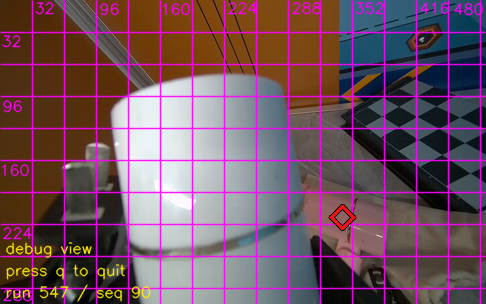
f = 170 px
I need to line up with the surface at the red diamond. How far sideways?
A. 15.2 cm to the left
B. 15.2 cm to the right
B
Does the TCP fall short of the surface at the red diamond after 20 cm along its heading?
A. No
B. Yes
A
